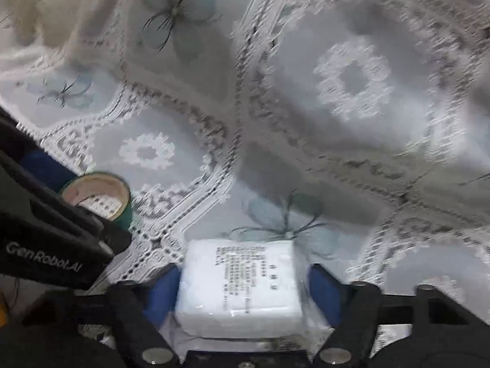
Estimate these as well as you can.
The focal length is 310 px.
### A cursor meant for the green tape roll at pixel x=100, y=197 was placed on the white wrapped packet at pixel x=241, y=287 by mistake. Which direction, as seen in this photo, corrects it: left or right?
left

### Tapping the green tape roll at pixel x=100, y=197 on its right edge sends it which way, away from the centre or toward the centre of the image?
away from the centre

